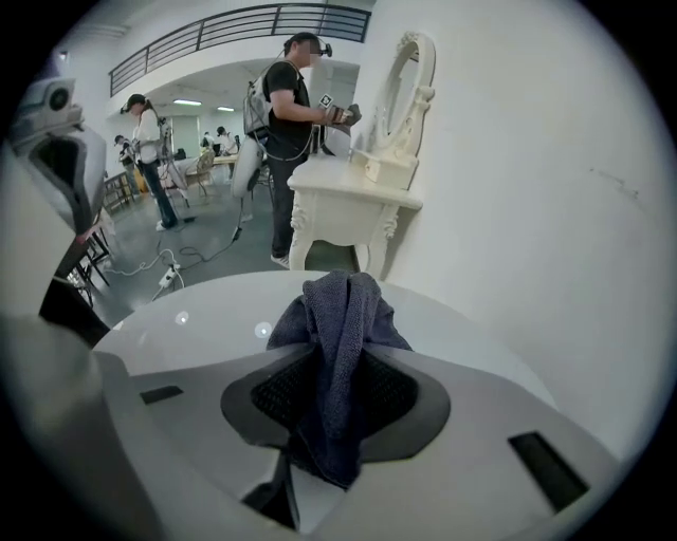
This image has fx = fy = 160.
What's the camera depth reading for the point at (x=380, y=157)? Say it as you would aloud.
Fifty-two centimetres.
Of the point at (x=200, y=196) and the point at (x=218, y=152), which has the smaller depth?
The point at (x=200, y=196).
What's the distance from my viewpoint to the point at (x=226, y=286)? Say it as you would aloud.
Fourteen centimetres.
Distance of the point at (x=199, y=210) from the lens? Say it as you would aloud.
One hundred seventy-six centimetres.
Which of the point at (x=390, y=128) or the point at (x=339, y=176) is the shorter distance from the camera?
The point at (x=339, y=176).
